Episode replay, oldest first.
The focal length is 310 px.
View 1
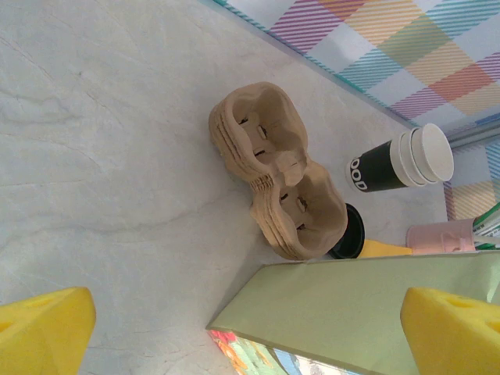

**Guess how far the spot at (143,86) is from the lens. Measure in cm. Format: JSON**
{"estimate_cm": 37}

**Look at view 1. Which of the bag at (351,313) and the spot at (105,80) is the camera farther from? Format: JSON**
{"estimate": "spot at (105,80)"}

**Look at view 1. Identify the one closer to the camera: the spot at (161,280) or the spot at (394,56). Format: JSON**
{"estimate": "spot at (161,280)"}

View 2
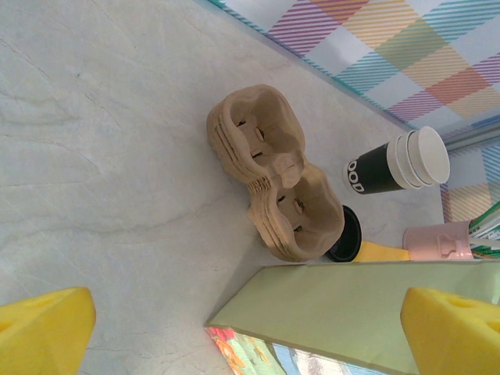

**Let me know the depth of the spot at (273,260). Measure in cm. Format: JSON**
{"estimate_cm": 42}

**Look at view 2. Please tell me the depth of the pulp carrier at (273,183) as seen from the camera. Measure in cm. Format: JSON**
{"estimate_cm": 35}

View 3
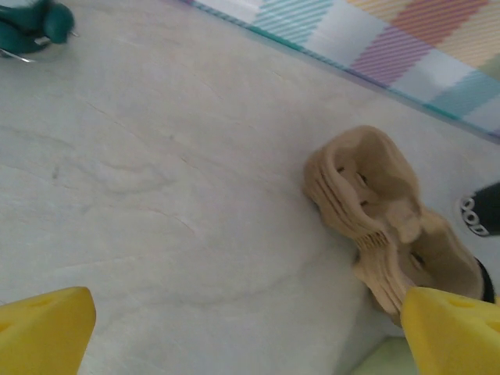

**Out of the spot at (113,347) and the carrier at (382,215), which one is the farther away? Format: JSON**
{"estimate": "carrier at (382,215)"}

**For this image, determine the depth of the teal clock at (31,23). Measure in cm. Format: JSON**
{"estimate_cm": 27}

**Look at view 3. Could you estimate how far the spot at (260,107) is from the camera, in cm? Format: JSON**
{"estimate_cm": 39}

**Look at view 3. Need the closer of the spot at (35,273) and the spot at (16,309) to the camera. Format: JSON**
{"estimate": "spot at (16,309)"}

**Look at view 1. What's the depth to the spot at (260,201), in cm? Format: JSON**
{"estimate_cm": 35}

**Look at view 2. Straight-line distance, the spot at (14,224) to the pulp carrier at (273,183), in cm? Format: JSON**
{"estimate_cm": 25}

